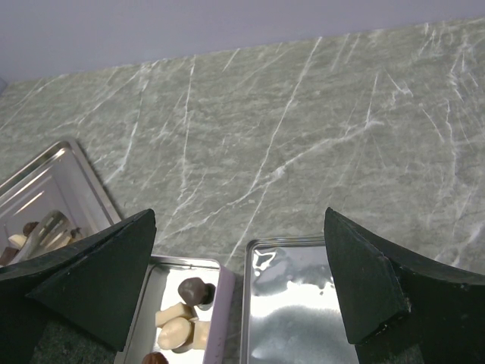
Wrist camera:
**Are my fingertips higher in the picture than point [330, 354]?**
yes

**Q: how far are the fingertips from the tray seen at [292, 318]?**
approx 20.7 centimetres

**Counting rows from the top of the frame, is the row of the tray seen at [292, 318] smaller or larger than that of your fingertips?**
larger

